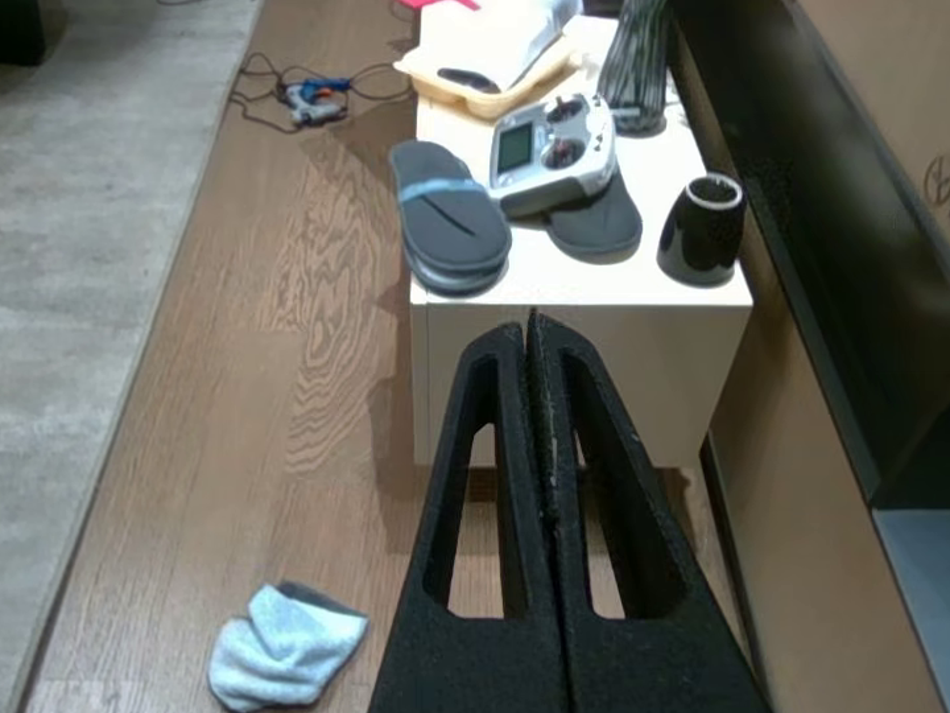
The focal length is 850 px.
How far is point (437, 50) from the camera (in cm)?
121.3
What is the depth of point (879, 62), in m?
0.84
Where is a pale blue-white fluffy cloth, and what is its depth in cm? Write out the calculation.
Location: (281, 652)
Endpoints: (233, 711), (322, 595)
Apparent size = √((322 − 233)² + (711 − 595)²) = 146 px
True size ≈ 17.6 cm
Distance from the camera = focal length × true size / apparent size = 850 × 17.6 / 146 = 102.5 cm
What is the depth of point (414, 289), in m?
0.95
